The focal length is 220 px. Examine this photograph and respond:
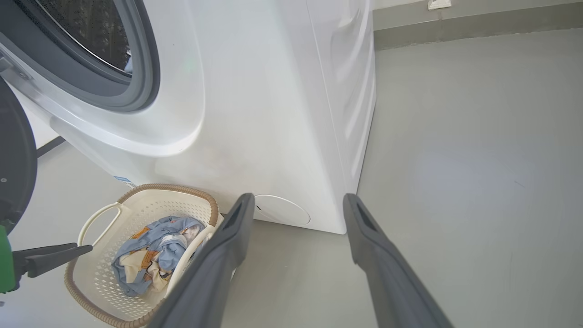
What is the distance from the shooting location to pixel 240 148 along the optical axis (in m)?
0.27

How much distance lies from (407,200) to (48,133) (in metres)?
1.73

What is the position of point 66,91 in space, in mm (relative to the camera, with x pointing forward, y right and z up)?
(333, -362, 118)

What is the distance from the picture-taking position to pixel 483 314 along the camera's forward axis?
253 mm

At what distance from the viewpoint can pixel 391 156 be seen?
18.11 inches

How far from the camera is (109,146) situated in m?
0.41

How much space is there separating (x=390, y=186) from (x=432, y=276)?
164mm

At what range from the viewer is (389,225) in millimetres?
366

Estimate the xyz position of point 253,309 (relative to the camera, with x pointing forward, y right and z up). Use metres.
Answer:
(0.346, -0.063, -0.229)

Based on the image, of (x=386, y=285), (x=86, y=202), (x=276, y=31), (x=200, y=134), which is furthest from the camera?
(x=86, y=202)

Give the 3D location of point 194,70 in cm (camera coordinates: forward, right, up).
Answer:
(21.4, -9.6, 9.3)

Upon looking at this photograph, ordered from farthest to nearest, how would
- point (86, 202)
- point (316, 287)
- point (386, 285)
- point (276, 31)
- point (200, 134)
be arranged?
point (86, 202), point (316, 287), point (200, 134), point (276, 31), point (386, 285)

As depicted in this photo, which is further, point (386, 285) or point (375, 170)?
point (375, 170)

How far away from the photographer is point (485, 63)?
0.56 metres

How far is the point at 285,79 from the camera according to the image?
176mm

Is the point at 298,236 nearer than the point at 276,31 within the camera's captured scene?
No

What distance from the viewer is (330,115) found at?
0.25 metres

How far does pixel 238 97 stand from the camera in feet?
0.68

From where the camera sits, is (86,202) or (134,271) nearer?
(134,271)

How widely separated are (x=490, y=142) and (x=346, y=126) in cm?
31.1

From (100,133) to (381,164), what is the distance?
544 mm

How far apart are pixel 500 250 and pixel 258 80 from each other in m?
0.38

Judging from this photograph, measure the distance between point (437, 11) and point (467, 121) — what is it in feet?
1.42
